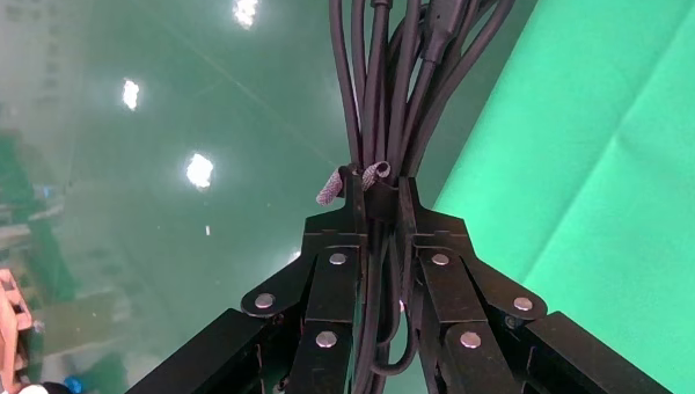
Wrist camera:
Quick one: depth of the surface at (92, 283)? 1.263 meters
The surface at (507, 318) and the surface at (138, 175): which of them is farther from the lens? the surface at (138, 175)
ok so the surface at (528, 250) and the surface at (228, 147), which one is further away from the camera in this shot the surface at (228, 147)
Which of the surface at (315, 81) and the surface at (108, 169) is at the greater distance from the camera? the surface at (108, 169)
